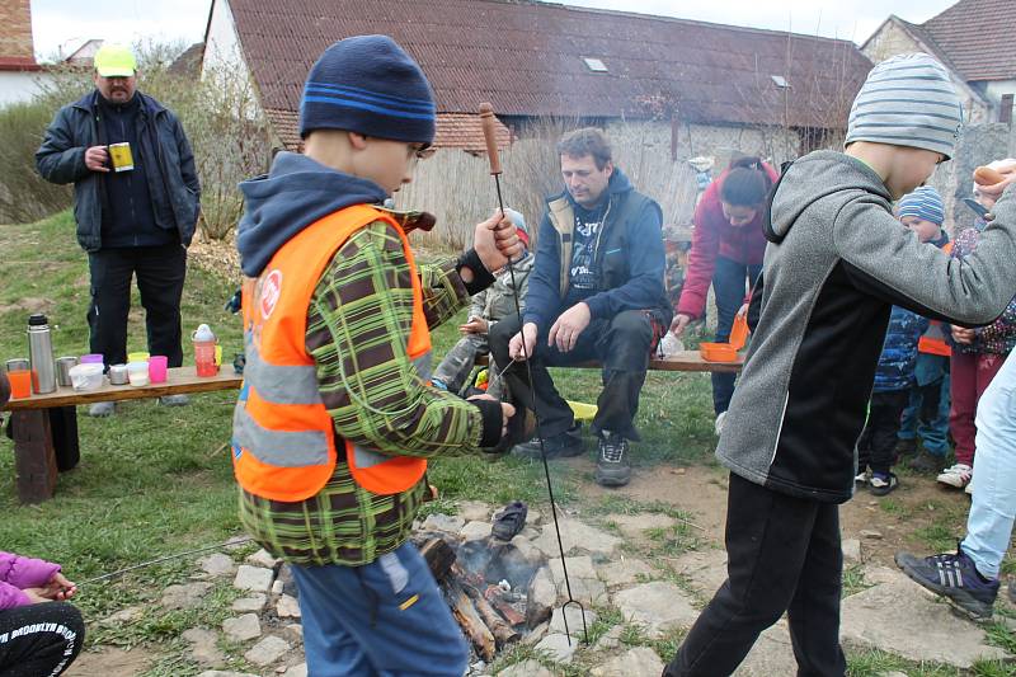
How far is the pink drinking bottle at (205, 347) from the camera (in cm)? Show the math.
Endpoints: (202, 323), (209, 377)
True size ≈ 31.8 cm
Apparent size = √((209 - 202)² + (377 - 323)²) = 54 px
Focal length ≈ 830 px
Distance from the camera = focal length · true size / apparent size = 830 · 31.8 / 54 = 488.8 cm
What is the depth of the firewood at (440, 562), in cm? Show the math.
Endpoints: (426, 539), (446, 577)
True size ≈ 16.8 cm
Apparent size = √((446 - 426)² + (577 - 539)²) = 43 px
Distance from the camera = focal length · true size / apparent size = 830 · 16.8 / 43 = 324.3 cm
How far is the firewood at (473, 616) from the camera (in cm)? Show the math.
Endpoints: (447, 582), (492, 657)
True size ≈ 32.7 cm
Apparent size = √((492 - 447)² + (657 - 582)²) = 87 px
Distance from the camera = focal length · true size / apparent size = 830 · 32.7 / 87 = 312.0 cm
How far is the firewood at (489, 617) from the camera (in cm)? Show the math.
Endpoints: (465, 583), (506, 643)
True size ≈ 27.3 cm
Apparent size = √((506 - 465)² + (643 - 583)²) = 73 px
Distance from the camera = focal length · true size / apparent size = 830 · 27.3 / 73 = 310.4 cm
